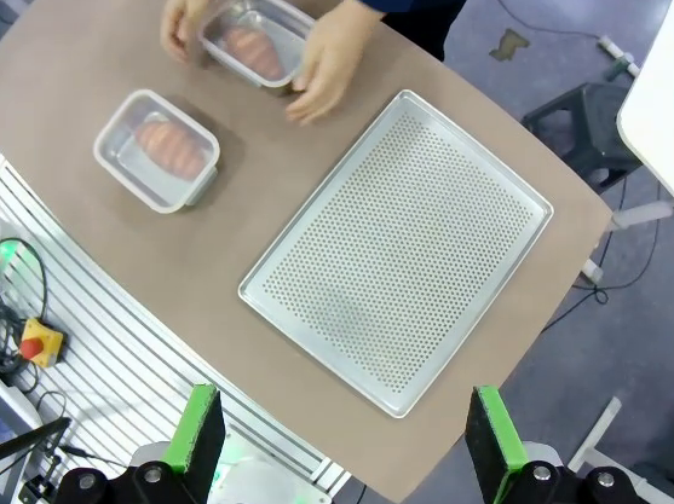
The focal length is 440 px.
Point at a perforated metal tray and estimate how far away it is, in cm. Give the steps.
Position in the image: (397, 247)
Endpoints: (316, 358), (484, 148)
Apparent size = √((484 - 316)² + (358 - 148)²) = 269 px
Actual size ≈ 40.8 cm
Depth = focal length · actual size / apparent size = 440 · 40.8 / 269 = 66.7 cm
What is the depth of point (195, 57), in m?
0.642
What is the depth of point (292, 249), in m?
0.631
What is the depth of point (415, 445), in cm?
62.4
